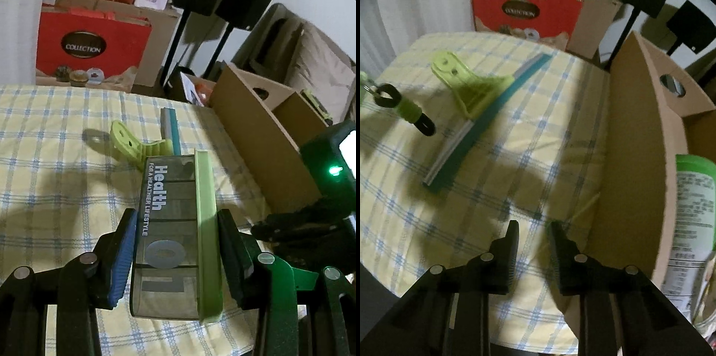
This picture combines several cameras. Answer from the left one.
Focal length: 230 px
How far is the counter at x=30, y=200 from the pill case at x=175, y=233 in mm? Answer: Around 173 mm, point to point.
Depth to the counter at x=30, y=200, please. (Unit: mm) Answer: Depth: 201 mm.
please estimate depth for the pill case at x=175, y=233
(Unit: mm) Answer: Looks like 115 mm.
i need the depth for pixel x=112, y=345
(Unit: mm) Answer: It's 151 mm away.
Can you tell if pixel x=167, y=178 is closer to the camera than pixel x=210, y=263? Answer: no
Less than 300 mm from the camera: is that where pixel x=145, y=25 is? Answer: no
Could you figure out which of pixel x=67, y=142 and pixel x=146, y=198 is farther away? Answer: The more distant is pixel x=67, y=142.
Could you check if pixel x=354, y=176 is closer to the camera than 200 mm? Answer: yes
